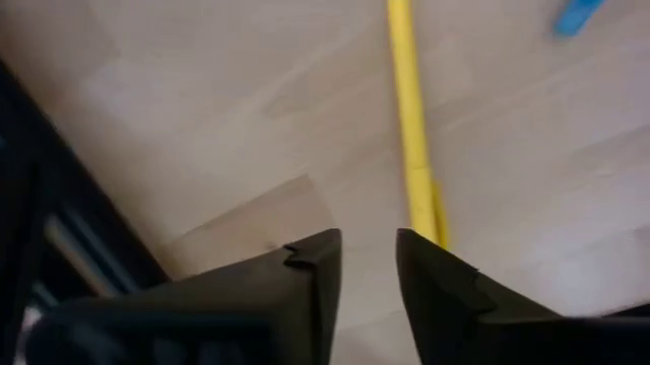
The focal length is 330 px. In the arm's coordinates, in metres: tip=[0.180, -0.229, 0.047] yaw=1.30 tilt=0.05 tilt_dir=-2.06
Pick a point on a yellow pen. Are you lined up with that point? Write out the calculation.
Yellow pen: pixel (413, 132)
Spot straight below the gripper: (354, 186)
Error right in the image ≈ 0.025 m
Error up in the image ≈ 0.028 m
Image right, in the arm's axes = (cos(yaw), sin(yaw)) = (cos(1.30), sin(1.30)) = (0.267, 0.964)
Image up, in the arm's axes = (-sin(yaw), cos(yaw)) = (-0.964, 0.267)
Move = error right × image right + error up × image up = 0.025 × (0.267, 0.964) + 0.028 × (-0.964, 0.267) = (-0.020, 0.032) m
Target = tip + move = (0.180, -0.229) + (-0.020, 0.032) = (0.160, -0.197) m
Length of the move = √((-0.020)² + 0.032²) = 0.038 m
Lined up (within 0.02 m)? 0.038 ≥ 0.02, so no
